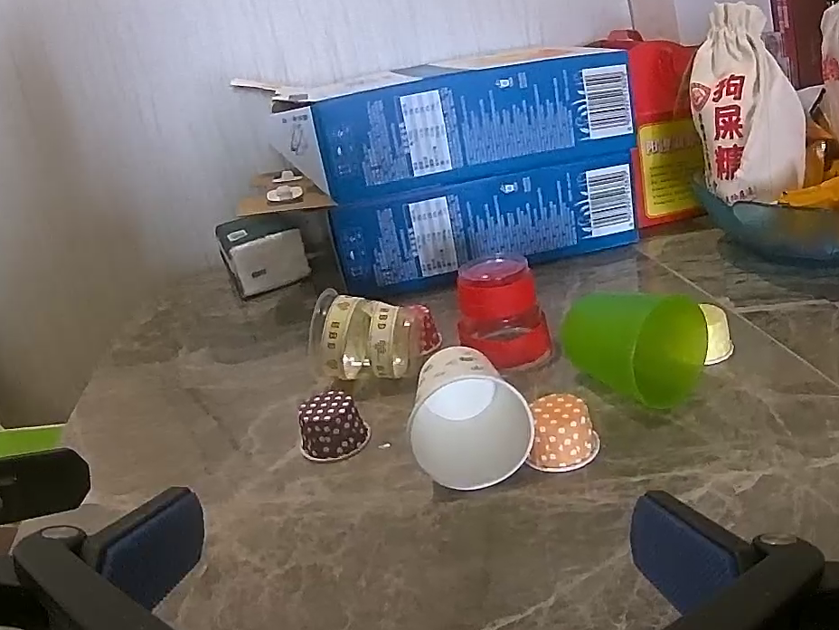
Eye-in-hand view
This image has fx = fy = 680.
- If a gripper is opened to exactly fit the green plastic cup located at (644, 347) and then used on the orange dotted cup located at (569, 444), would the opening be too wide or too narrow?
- too wide
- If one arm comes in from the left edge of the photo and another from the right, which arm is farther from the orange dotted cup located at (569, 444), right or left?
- left
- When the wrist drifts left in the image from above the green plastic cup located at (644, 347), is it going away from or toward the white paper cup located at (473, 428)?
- toward
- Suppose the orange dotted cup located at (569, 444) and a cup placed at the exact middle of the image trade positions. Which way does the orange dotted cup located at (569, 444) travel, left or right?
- left
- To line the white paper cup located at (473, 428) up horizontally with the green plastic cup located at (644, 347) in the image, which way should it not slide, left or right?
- left
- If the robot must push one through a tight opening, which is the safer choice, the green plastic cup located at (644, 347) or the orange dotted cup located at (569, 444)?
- the orange dotted cup
